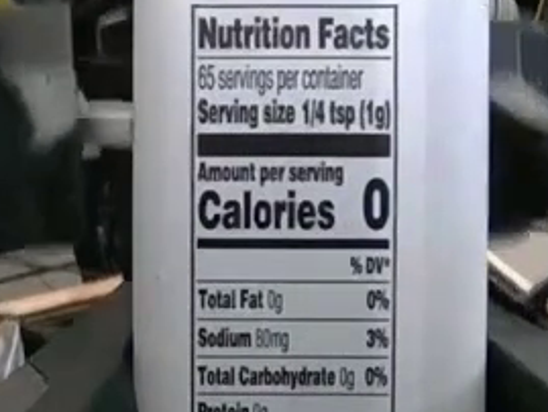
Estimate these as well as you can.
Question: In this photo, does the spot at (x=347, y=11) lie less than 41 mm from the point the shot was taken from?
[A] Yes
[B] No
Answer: [B]

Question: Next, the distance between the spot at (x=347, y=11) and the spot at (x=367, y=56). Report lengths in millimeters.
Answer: 5 mm

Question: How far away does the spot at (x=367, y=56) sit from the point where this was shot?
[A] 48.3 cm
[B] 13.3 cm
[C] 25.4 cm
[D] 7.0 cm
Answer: [D]

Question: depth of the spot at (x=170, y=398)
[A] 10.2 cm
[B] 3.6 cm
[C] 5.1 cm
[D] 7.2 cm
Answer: [D]

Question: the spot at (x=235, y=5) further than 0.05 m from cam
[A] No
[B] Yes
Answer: [B]

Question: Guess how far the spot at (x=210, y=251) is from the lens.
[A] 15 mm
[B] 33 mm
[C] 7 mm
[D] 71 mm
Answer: [D]

